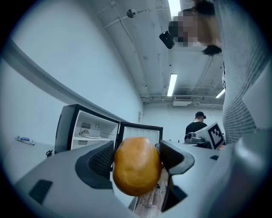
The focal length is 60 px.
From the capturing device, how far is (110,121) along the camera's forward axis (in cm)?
49.5

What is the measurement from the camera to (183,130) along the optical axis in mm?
2731

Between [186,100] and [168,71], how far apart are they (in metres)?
1.64

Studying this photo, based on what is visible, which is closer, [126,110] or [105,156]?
[105,156]

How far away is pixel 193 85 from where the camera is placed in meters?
2.28

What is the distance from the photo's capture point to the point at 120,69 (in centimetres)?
163.8

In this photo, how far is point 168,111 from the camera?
131.57 inches

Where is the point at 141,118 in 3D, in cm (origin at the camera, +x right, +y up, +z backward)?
(27.9, -51.1, -351.9)

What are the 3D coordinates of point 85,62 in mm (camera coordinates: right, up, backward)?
(-803, 739, -724)

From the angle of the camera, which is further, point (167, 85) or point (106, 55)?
point (167, 85)

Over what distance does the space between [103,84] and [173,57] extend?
7.209 feet

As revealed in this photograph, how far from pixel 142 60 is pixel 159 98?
2.06 meters

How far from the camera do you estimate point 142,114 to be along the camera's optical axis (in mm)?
3589

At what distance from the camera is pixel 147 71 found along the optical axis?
7.124ft

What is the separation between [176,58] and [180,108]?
2561 mm

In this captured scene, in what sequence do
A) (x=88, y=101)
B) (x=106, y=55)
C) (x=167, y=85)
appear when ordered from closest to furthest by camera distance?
(x=88, y=101), (x=106, y=55), (x=167, y=85)

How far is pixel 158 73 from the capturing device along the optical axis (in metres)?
2.19
